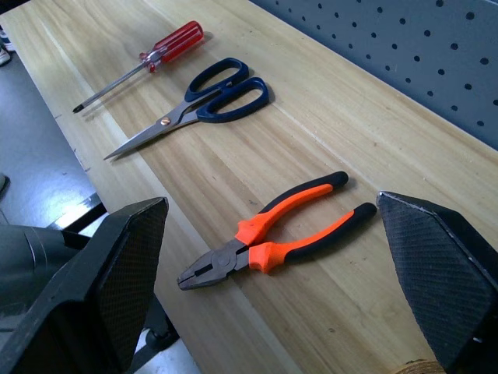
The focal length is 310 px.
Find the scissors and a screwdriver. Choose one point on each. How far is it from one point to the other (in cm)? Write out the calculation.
Scissors: at (213, 97), depth ≈ 32.7 cm
Screwdriver: at (189, 34), depth ≈ 36.6 cm
Offset in the image plane ≈ 9.4 cm
Depth offset = 36.6 − 32.7 = 3.9 cm
Distance = √(offset in the image plane² + depth offset²) = √(9.4² + 3.9²) = 10.2 cm
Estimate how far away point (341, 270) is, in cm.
22.1
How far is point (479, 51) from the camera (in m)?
0.222
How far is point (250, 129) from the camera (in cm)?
29.7
